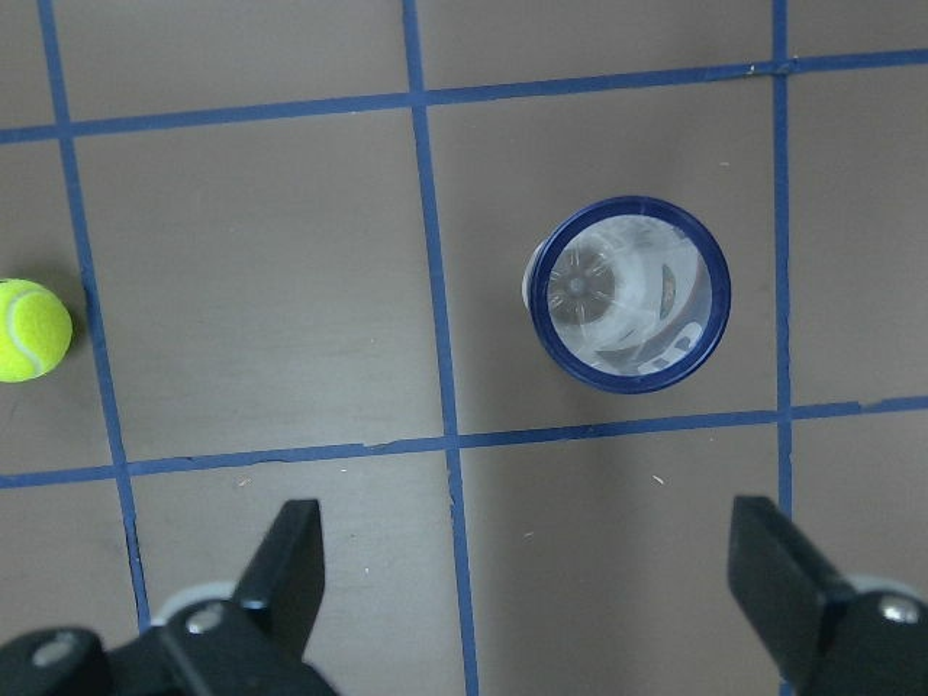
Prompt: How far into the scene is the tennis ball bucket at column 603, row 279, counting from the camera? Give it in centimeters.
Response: 46.9

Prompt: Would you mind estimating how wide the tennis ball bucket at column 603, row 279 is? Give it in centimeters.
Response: 9.7

